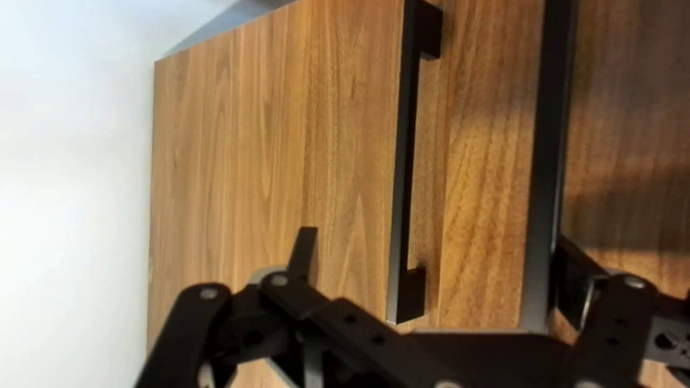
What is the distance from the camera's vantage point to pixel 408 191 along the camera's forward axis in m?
0.264

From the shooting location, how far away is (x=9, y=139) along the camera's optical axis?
0.533m

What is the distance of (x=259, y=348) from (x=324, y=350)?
32mm

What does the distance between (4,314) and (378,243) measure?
0.562 m

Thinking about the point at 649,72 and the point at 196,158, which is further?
the point at 196,158

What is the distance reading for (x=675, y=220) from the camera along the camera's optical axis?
19.0cm

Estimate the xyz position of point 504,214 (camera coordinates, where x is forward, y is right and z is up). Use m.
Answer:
(0.247, 0.098, -0.012)

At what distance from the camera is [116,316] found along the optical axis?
2.120 feet

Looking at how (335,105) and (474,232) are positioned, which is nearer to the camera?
(474,232)

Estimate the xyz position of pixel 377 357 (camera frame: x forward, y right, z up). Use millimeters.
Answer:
(78, 6, -32)

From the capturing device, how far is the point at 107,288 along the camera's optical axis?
0.632 m

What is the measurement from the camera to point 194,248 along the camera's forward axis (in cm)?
54.6

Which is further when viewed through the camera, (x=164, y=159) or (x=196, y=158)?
(x=164, y=159)

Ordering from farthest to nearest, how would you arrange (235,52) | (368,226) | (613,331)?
1. (235,52)
2. (368,226)
3. (613,331)

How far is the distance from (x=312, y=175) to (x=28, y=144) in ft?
1.469

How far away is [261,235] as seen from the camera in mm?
433

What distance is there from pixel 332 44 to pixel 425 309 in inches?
9.33

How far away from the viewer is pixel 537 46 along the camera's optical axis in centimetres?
23.2

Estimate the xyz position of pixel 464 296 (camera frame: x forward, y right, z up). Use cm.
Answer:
(26.6, 7.9, -6.8)

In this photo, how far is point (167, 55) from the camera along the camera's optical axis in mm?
664

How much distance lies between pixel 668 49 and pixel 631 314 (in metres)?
0.164

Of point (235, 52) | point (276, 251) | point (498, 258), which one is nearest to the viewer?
point (498, 258)

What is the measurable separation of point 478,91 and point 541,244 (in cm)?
13.9
